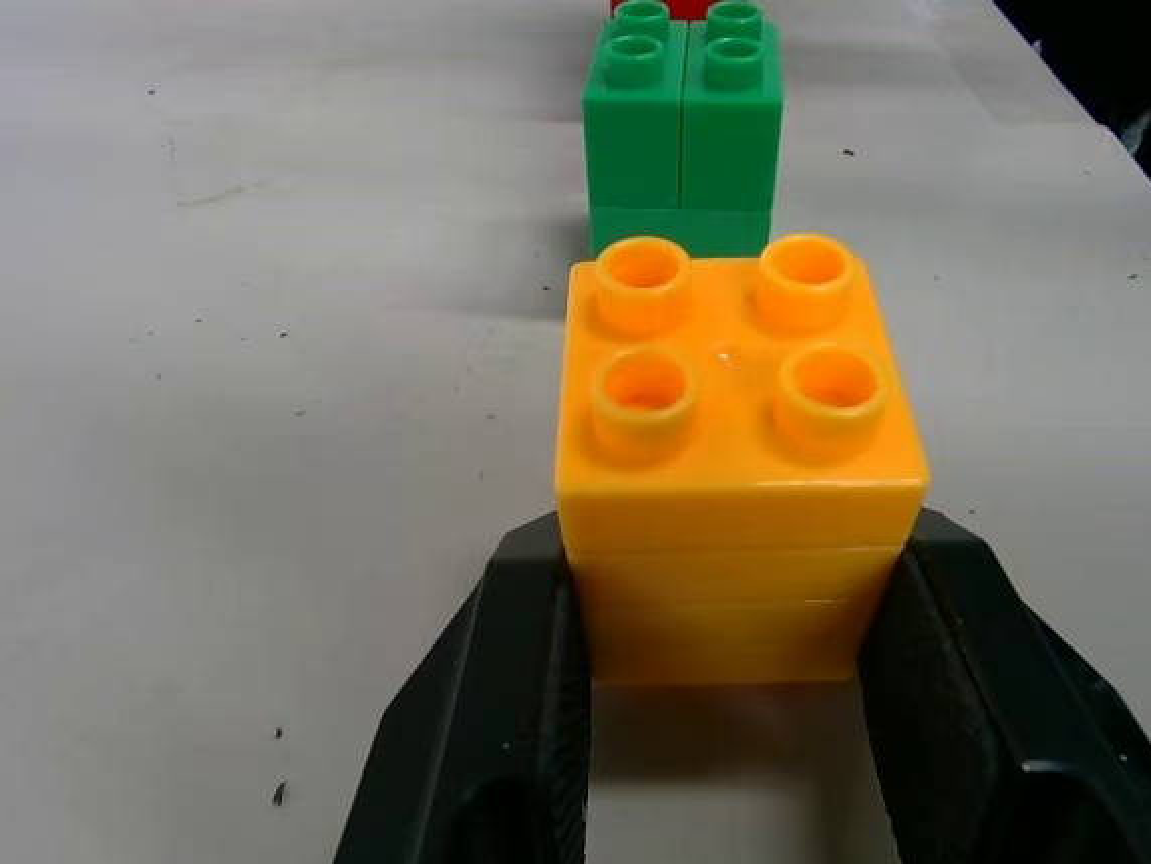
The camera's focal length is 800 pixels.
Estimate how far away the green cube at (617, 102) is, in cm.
12.4
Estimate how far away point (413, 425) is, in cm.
12.1
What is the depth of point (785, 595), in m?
0.081
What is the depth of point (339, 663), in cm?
9.3
